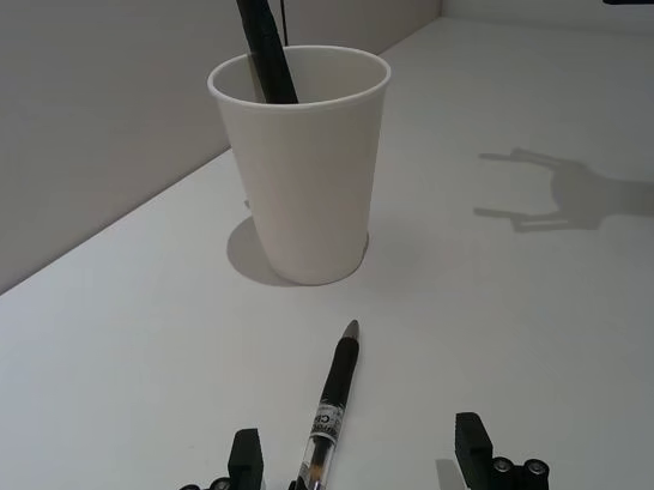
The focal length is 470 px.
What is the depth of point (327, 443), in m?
0.20
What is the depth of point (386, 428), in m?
0.21
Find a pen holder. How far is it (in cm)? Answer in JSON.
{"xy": [304, 155], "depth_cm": 21.5}
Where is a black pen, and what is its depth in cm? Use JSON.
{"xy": [259, 24], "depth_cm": 23.8}
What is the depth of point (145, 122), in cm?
34.2
